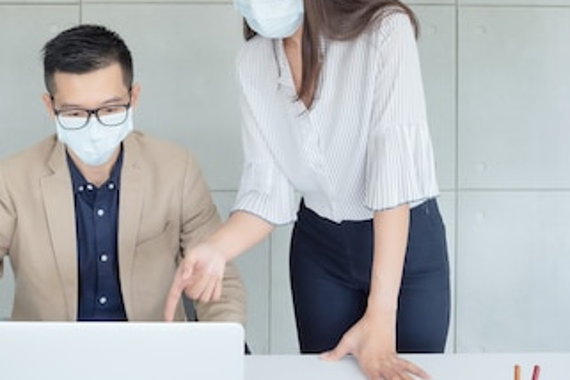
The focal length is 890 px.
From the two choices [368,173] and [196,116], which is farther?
[196,116]

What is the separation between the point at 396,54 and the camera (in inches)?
64.5

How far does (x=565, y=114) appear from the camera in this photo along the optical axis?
10.8 ft

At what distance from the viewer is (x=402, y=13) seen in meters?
1.67

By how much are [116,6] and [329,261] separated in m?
1.53

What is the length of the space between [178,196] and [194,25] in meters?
1.23

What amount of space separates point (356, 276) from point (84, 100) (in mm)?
664

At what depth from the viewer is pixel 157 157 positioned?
2.01 meters

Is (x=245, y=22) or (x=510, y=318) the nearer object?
(x=245, y=22)

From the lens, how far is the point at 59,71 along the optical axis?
1.77 metres

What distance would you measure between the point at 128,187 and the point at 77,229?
149mm

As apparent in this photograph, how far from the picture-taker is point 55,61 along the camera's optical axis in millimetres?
1784

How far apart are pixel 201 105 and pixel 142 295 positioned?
1241 mm

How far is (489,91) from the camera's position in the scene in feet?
10.6

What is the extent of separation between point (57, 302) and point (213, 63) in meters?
1.41

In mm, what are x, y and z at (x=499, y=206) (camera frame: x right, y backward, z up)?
(763, -3290, -61)

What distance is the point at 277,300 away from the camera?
3.22 m

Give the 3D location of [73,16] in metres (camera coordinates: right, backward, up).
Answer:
(-0.73, -3.04, 0.60)

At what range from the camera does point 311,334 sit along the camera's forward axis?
78.0 inches

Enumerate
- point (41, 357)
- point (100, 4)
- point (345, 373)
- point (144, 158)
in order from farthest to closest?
1. point (100, 4)
2. point (144, 158)
3. point (345, 373)
4. point (41, 357)

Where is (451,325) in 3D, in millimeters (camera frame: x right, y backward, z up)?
(598, -3293, -492)

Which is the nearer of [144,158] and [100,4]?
[144,158]

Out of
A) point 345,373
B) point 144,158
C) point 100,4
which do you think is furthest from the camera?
point 100,4
